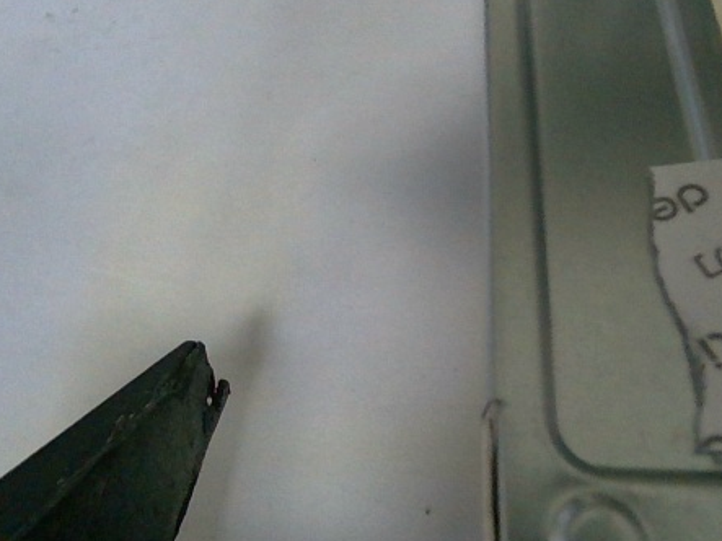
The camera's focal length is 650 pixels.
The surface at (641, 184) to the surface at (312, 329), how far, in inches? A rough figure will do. 3 inches
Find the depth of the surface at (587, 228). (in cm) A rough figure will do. 7 centimetres
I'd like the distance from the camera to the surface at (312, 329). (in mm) 123 millimetres
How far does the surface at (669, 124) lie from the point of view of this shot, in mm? 79 millimetres
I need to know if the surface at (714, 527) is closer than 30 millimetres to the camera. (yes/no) no
